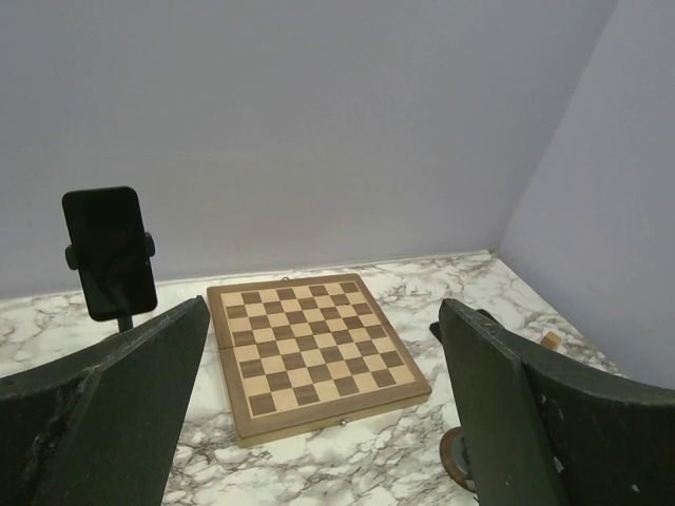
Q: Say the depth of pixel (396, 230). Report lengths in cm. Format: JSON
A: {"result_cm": 89.2}
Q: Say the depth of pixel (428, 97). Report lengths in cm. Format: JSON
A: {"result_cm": 72.9}
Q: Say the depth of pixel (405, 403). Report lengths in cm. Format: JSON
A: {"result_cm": 60.7}
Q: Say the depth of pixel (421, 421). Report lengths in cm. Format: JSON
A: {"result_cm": 59.9}
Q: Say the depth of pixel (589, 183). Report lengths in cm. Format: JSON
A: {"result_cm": 84.4}
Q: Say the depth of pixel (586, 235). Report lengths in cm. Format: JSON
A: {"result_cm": 85.7}
